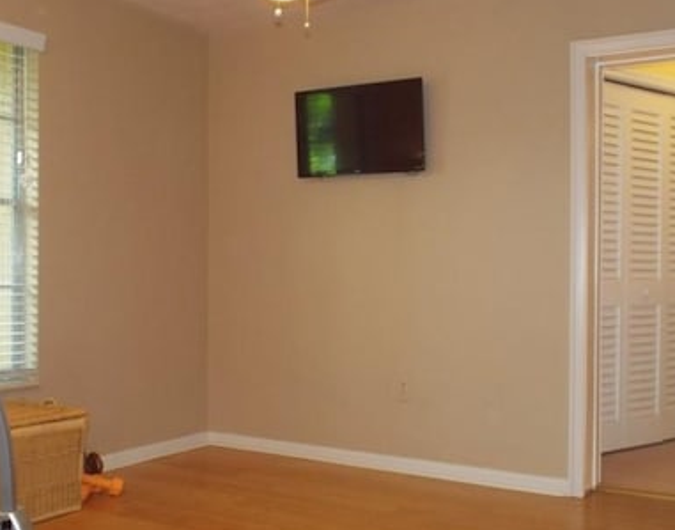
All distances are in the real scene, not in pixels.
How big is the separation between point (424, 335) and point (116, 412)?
1747 mm

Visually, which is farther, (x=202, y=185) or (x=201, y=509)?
(x=202, y=185)

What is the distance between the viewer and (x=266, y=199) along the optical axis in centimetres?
542

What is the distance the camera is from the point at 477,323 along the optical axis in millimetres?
4727

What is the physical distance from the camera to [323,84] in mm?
5190

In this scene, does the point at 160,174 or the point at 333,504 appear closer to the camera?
the point at 333,504

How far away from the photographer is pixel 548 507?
4246mm

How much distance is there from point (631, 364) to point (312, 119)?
2470 mm

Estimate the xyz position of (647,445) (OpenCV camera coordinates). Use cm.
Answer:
(195, 114, 570)

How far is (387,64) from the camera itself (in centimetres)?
498

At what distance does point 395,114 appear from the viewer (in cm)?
487

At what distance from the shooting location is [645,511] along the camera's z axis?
421cm

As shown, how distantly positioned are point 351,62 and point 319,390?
1.89 meters

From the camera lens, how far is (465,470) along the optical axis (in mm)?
4756

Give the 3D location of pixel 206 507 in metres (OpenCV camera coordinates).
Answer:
(-0.61, 1.13, 4.14)

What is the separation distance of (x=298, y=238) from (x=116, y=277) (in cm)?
109

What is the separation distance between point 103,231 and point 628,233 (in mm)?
3133

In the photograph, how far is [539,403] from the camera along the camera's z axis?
4557mm

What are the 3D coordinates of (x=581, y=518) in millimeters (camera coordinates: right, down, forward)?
(1101, 1142, 4066)

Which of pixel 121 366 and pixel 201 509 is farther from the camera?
pixel 121 366

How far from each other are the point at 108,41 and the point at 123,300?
1.42 metres
